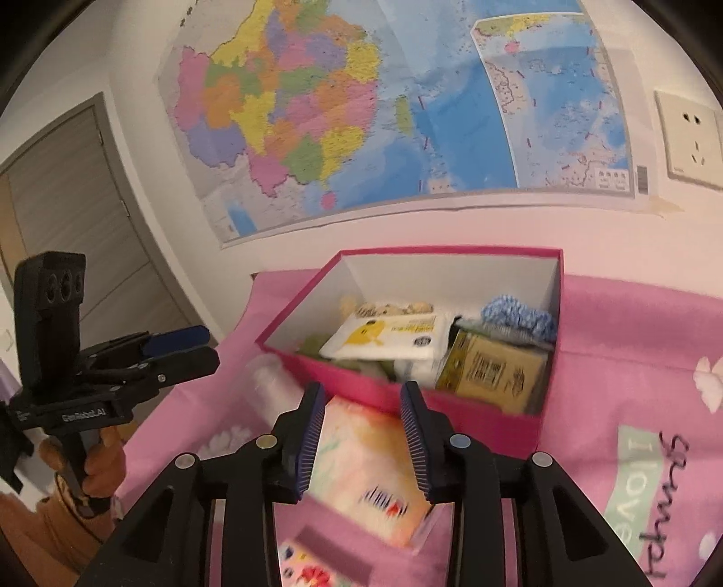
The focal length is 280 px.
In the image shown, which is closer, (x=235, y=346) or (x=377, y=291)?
(x=377, y=291)

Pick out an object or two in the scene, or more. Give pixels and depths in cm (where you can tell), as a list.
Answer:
- pastel tissue pack (366, 470): 17.0 cm
- wall map (384, 104): 24.9 cm
- blue scrunchie (519, 316): 22.8 cm
- white tissue pack (388, 337): 27.7 cm
- brown packet (492, 375): 18.2 cm
- small colourful packet (307, 564)

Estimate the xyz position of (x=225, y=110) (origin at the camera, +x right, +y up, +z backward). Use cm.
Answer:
(-26.6, 39.6, -37.8)

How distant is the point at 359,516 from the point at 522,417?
117 mm

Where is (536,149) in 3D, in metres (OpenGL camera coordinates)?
(0.167, 0.162, -0.196)

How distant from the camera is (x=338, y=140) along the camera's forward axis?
316 mm

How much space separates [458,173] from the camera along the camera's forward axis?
0.866 ft

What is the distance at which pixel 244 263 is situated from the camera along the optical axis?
716 millimetres

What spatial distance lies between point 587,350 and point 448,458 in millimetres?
252

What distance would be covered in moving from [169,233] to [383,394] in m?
1.35

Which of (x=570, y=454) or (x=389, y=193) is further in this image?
(x=389, y=193)

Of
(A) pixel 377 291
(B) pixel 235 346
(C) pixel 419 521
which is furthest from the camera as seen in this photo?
(B) pixel 235 346

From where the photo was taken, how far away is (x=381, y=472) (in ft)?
0.54

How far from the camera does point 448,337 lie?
243 millimetres

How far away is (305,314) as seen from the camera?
0.34 meters

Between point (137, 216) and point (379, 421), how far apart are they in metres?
1.53

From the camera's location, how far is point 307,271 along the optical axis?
20.72 inches

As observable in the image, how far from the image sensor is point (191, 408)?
0.38m
